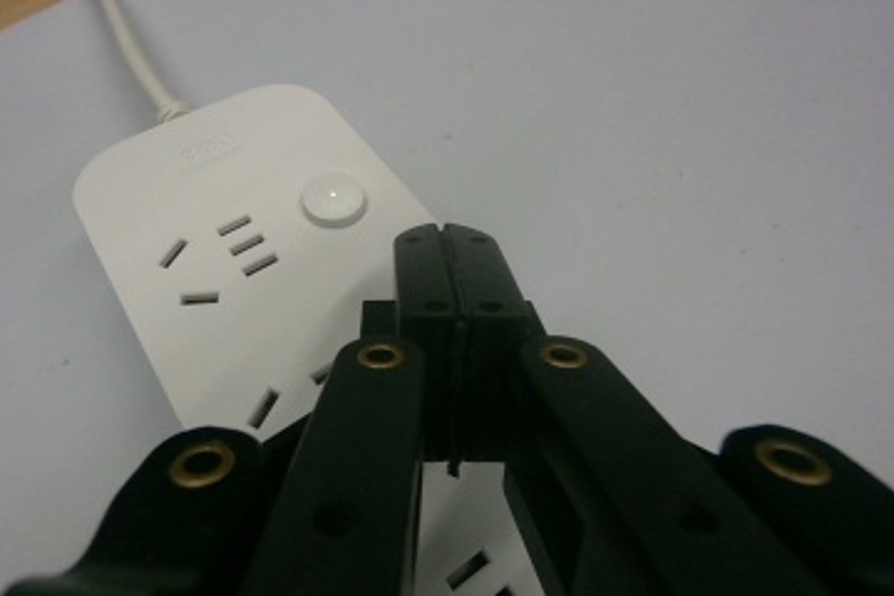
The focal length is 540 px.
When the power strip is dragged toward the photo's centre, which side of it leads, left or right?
right
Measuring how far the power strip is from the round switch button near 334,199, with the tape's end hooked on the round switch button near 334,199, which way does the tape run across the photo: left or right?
left
